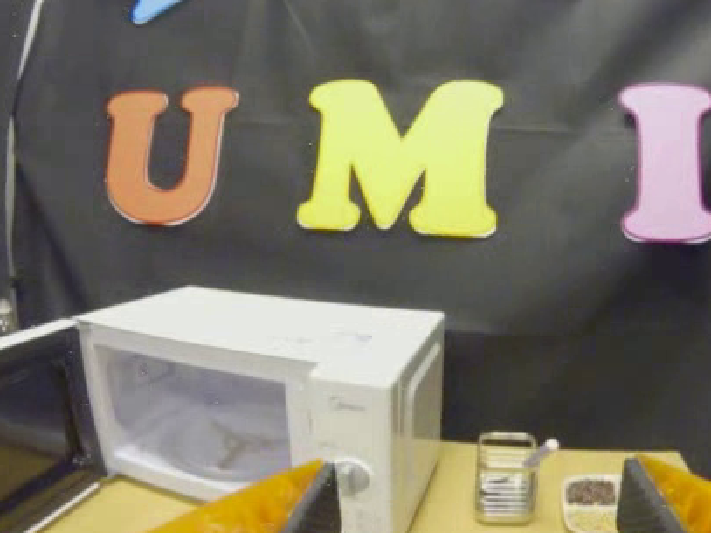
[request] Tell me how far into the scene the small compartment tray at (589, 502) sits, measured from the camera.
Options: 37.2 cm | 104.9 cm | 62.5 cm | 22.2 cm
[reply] 62.5 cm
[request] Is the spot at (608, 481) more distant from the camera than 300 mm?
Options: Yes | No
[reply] Yes
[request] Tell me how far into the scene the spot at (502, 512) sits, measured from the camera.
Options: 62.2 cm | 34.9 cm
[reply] 62.2 cm
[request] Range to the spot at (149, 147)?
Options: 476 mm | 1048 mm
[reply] 1048 mm
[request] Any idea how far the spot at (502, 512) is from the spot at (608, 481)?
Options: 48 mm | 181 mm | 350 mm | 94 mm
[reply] 181 mm
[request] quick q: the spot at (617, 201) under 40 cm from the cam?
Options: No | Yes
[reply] No
